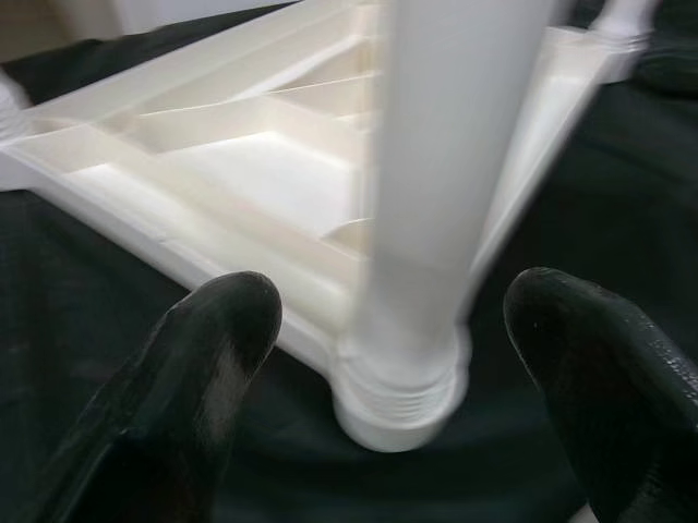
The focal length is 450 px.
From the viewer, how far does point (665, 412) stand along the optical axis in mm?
58

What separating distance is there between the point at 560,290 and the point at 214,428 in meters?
0.066

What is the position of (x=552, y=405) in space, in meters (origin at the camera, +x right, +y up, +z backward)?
(0.039, -0.028, -0.085)

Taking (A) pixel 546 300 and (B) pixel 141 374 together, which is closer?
(B) pixel 141 374

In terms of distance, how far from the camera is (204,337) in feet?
0.229

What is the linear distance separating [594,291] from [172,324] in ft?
0.243

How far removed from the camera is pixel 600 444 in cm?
7.0

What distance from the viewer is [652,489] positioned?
0.198 feet

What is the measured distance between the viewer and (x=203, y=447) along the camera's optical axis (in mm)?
63

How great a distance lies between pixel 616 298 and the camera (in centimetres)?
7.8

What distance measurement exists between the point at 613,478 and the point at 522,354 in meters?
0.031

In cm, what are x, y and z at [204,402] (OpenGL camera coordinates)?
(-2.1, -2.0, -6.3)

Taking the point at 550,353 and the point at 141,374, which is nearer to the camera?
the point at 141,374

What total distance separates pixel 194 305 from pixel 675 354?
0.078 metres

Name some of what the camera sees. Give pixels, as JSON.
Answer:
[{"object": "leg", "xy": [437, 196]}]

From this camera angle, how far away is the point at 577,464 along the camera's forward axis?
7.7cm

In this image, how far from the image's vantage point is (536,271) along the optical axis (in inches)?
3.82
